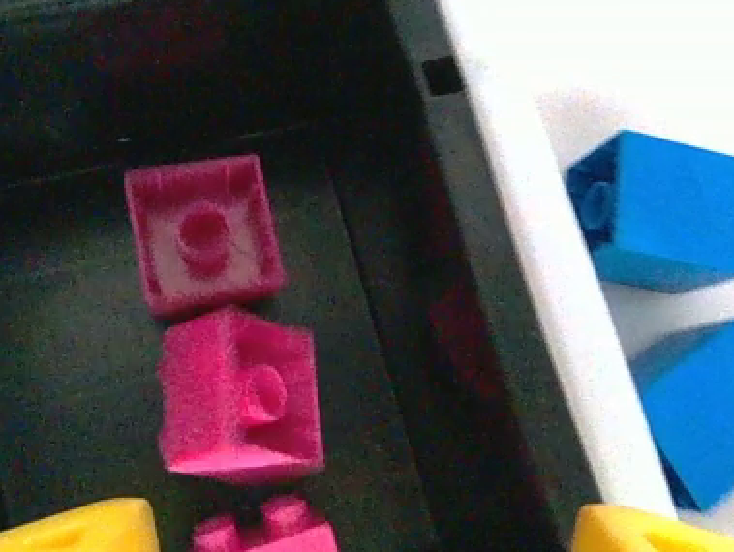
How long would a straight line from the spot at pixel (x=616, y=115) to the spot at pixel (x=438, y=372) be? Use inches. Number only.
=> 4.5
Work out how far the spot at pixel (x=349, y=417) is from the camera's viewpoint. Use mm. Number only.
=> 197
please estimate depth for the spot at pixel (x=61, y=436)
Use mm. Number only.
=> 183
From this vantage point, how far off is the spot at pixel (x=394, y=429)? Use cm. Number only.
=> 19.9
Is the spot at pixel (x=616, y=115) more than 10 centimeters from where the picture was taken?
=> yep
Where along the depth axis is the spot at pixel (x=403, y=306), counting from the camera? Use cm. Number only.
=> 17.3
